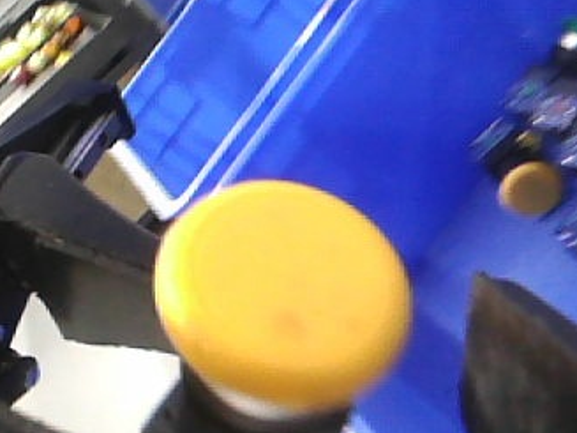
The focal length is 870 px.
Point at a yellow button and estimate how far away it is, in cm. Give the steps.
Location: (283, 294)
Edges: (159, 251), (406, 334)
Apparent size = sqrt((406 - 159)^2 + (334 - 251)^2) = 261 px
Actual size ≈ 3.8 cm
Depth = focal length * actual size / apparent size = 870 * 3.8 / 261 = 12.7 cm
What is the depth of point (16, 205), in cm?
19.9
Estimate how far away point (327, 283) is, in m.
0.127
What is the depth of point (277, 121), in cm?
59.5
